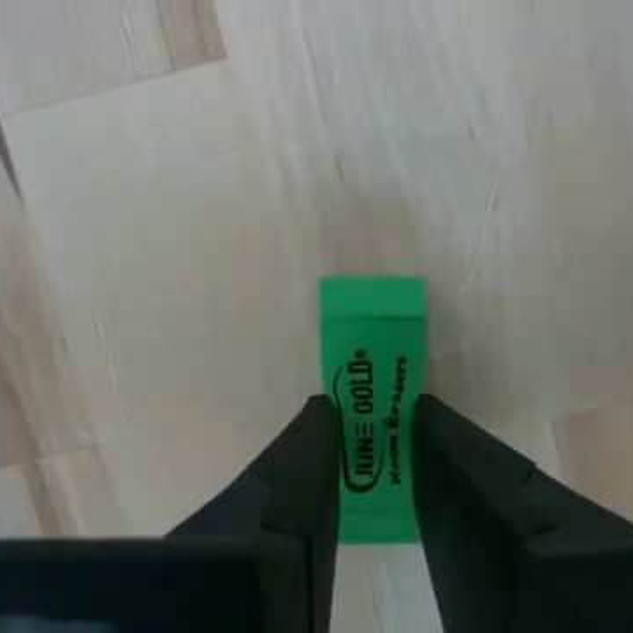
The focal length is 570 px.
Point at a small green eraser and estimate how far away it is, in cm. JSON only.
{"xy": [373, 380], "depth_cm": 9.2}
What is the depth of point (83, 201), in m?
0.09
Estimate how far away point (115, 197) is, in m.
0.09
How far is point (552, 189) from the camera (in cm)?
9.2
